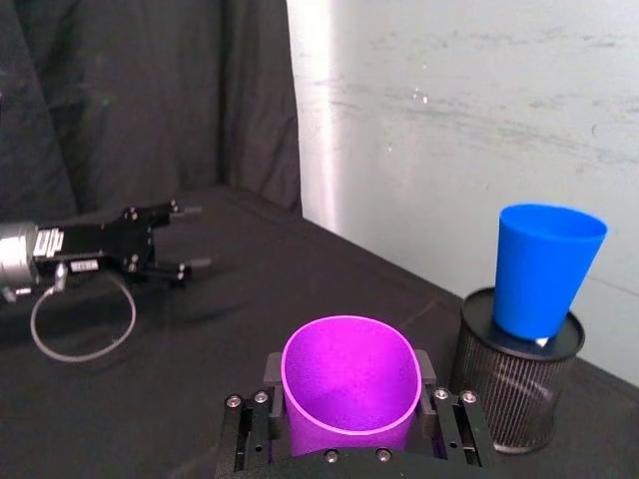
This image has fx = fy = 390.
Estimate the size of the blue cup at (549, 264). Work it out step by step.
True size ≈ 9.3 cm
Edge pixels: (545, 337), (554, 206)
Apparent size = √((554 − 545)² + (337 − 206)²) = 131 px
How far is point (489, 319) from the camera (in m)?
0.293
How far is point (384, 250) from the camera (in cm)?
100.3
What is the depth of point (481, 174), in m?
0.714
